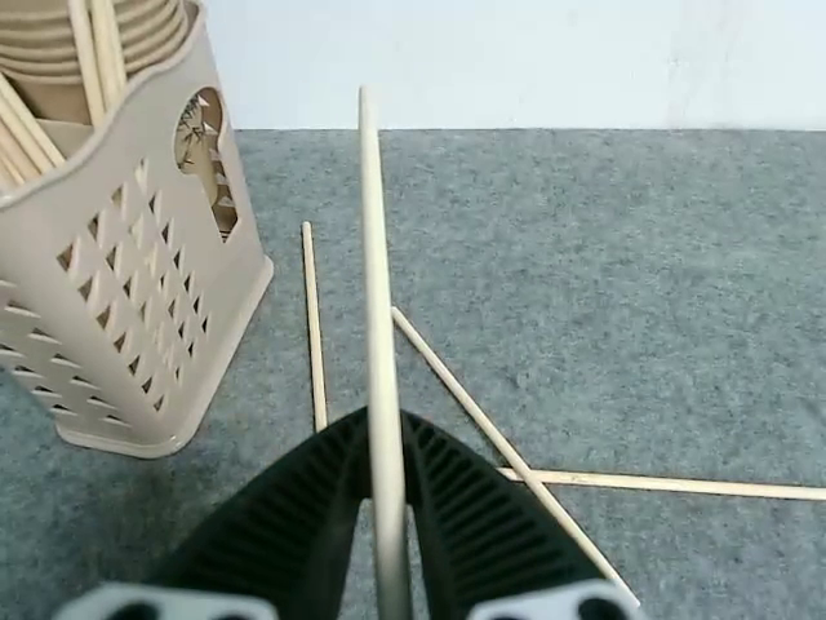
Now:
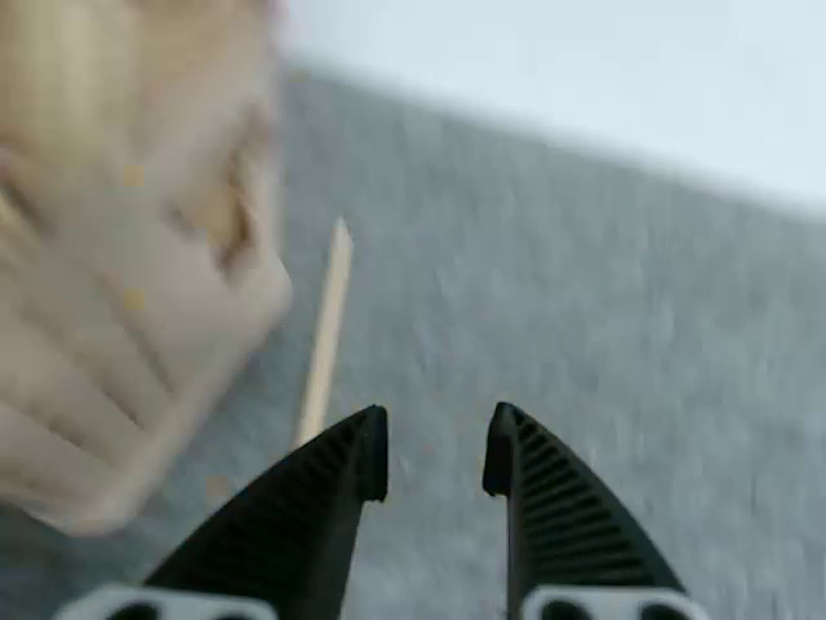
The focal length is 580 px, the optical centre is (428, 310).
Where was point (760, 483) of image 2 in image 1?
[686, 298]
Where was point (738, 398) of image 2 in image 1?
[651, 250]
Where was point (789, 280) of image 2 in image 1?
[668, 169]
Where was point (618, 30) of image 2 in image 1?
[467, 26]
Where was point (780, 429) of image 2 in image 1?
[691, 261]
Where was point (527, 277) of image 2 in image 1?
[460, 216]
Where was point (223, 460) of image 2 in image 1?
[253, 383]
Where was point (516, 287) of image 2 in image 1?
[453, 224]
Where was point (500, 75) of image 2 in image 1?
[397, 90]
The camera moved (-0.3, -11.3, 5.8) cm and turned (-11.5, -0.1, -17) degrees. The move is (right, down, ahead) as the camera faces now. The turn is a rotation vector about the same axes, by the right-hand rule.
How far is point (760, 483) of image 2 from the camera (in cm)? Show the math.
Match in image 1: (686, 298)
Lens distortion: small
Corrected for the turn = (686, 298) rotated by (11.5, 0.1, 17) degrees = (699, 259)
Shift in y = 259 - 483 = -224 px
Pixels from centre = 259 - 310 = -51 px
Depth = (focal length × move down - pixels from centre × move ahead) / shift = (580 × (-11.3) - (-51) × 5.8) / (-224) = (-6554 - (-295.8)) / (-224) = -6258.2 / (-224) = 27.9 cm
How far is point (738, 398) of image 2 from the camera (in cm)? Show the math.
Match in image 1: (651, 250)
Lens distortion: small
Corrected for the turn = (651, 250) rotated by (11.5, 0.1, 17) degrees = (684, 202)
Shift in y = 202 - 398 = -196 px
Pixels from centre = 202 - 310 = -108 px
Depth = (focal length × move down - pixels from centre × move ahead) / shift = (580 × (-11.3) - (-108) × 5.8) / (-196) = (-6554 - (-626.4)) / (-196) = -5927.6 / (-196) = 30.2 cm
